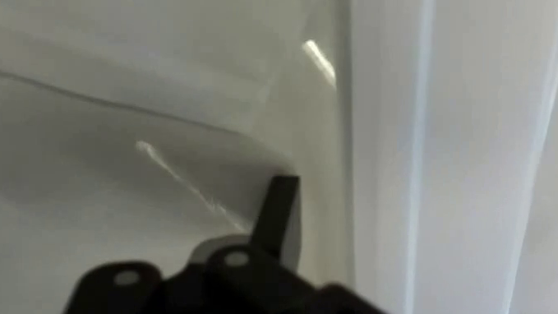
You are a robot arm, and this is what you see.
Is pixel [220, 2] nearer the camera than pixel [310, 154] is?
Yes.
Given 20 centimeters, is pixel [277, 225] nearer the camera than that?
Yes.
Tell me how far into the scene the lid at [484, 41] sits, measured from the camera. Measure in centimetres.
15.0
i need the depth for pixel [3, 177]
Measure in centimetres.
14.0
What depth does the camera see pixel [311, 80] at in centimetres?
14.4
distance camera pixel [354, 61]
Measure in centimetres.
14.4
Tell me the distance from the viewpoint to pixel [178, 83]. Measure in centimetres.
13.7
